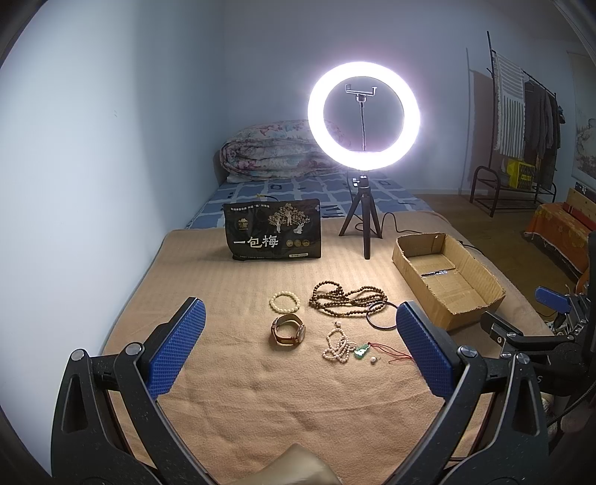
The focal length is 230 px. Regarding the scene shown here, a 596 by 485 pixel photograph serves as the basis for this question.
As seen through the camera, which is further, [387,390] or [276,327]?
[276,327]

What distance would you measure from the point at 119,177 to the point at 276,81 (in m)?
1.396

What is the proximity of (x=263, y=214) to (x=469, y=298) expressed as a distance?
1.677 feet

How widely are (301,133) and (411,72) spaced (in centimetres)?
121.4

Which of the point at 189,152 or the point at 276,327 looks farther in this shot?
the point at 189,152

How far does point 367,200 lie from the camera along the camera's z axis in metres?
0.551

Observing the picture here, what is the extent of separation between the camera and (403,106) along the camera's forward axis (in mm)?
419

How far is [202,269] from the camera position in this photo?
1.774 feet

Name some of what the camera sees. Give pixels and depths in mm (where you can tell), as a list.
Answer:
- watch (288,328): 382 mm
- white bead strand (337,344)

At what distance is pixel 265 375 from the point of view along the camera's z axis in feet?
0.990

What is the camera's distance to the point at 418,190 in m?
1.889

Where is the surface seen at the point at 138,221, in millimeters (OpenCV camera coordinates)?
(-442, -39, 520)

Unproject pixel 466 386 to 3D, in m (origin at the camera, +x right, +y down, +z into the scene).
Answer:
(0.053, 0.047, 0.046)

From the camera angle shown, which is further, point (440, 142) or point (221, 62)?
point (440, 142)

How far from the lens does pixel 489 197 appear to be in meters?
1.789

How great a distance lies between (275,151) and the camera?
3.970ft

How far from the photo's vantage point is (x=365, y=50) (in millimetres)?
1275

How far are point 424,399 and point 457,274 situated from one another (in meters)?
0.336
